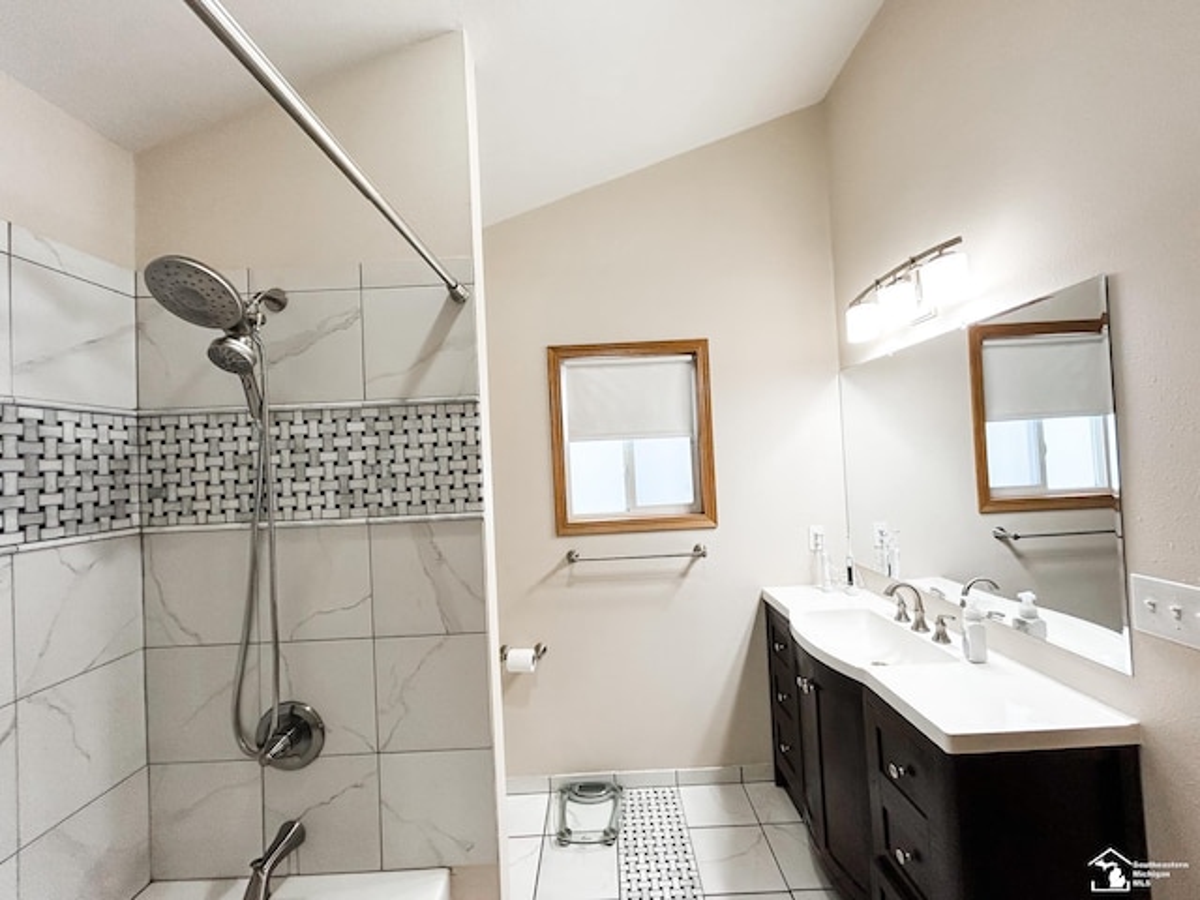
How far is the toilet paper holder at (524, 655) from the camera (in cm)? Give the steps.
Opposite edges: (499, 655), (548, 653)
Actual size ~ 22.5 cm
Apparent size = sqrt((548 - 499)**2 + (655 - 653)**2) = 49 px
Focal length ~ 580 px
Depth = focal length * actual size / apparent size = 580 * 22.5 / 49 = 266.3 cm
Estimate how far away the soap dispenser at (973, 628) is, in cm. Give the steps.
Opposite edges: (971, 602), (975, 664)
Actual size ~ 17.9 cm
Apparent size = sqrt((975 - 971)**2 + (664 - 602)**2) = 62 px
Depth = focal length * actual size / apparent size = 580 * 17.9 / 62 = 167.5 cm
